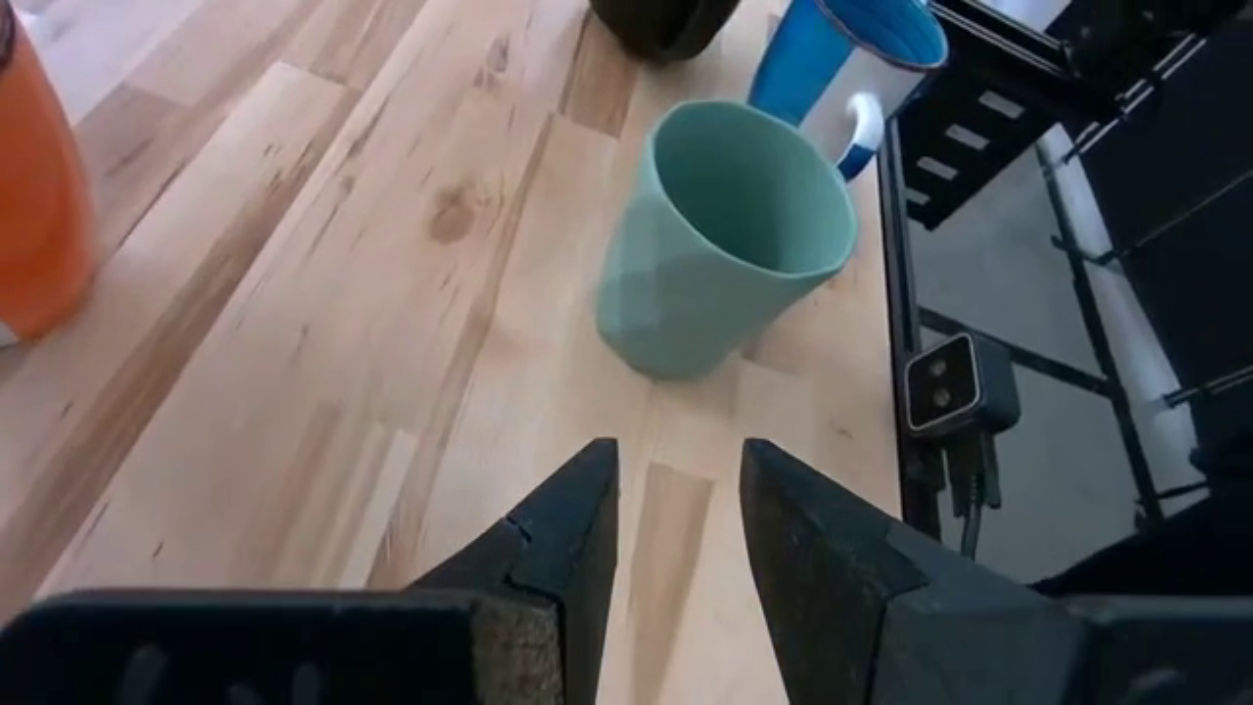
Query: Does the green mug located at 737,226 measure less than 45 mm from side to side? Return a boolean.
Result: False
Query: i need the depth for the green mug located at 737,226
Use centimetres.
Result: 29.8
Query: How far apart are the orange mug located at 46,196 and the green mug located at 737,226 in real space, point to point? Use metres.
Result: 0.250
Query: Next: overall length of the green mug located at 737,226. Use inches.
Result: 4.9
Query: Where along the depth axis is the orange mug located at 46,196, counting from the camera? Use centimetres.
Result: 18.4
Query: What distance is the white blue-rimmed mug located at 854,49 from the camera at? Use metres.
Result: 0.318
